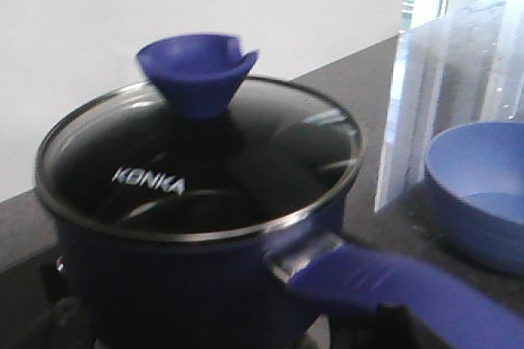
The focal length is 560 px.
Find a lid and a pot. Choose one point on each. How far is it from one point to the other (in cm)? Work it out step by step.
Lid: pixel (130, 169), depth ≈ 27.1 cm
Pot: pixel (192, 186), depth ≈ 25.5 cm
Difference across the image ≈ 3.2 cm
Depth difference = 27.1 - 25.5 = 1.6 cm
Total distance = √(difference across the image² + depth difference²) = √(3.2² + 1.6²) = 3.6 cm
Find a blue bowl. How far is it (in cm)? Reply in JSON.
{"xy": [508, 182], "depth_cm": 47.1}
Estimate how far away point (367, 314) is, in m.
0.194
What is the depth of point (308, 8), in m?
0.700
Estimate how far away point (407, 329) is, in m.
0.090
